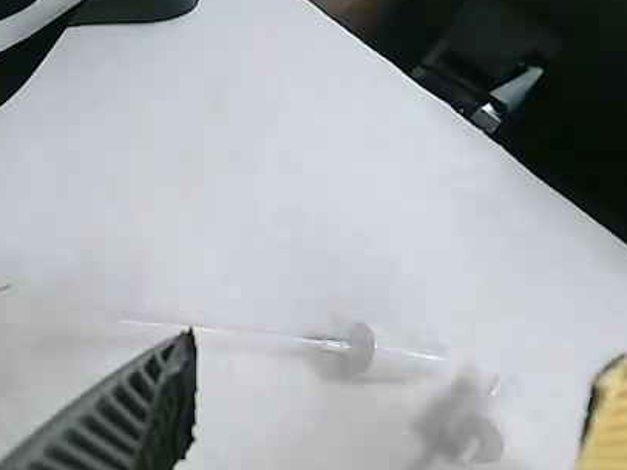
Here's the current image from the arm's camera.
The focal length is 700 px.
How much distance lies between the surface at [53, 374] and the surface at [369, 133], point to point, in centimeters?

~24.5cm

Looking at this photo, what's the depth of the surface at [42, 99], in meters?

Somewhere near 0.322m.

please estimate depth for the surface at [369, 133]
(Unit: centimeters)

The camera is 42.2cm from the surface at [369, 133].

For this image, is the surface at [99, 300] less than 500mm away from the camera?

Yes.

